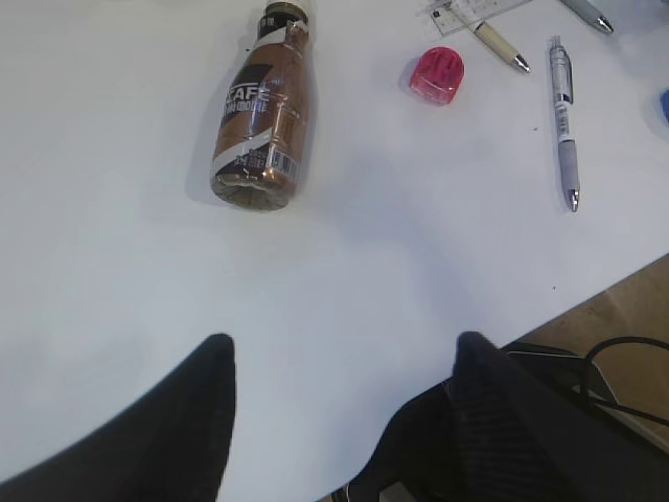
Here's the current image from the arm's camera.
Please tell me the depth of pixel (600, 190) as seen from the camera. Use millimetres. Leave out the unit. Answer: 396
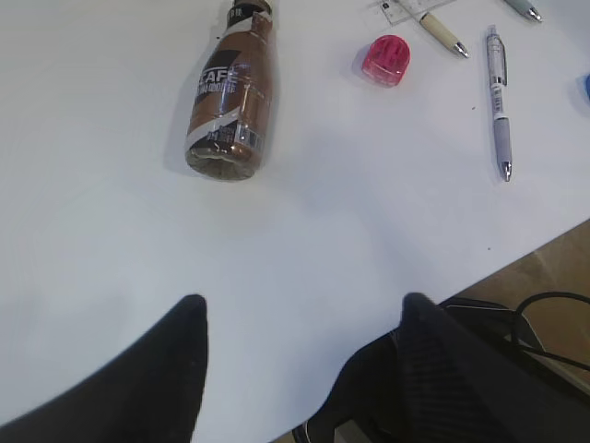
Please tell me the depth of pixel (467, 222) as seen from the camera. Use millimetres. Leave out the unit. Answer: 378
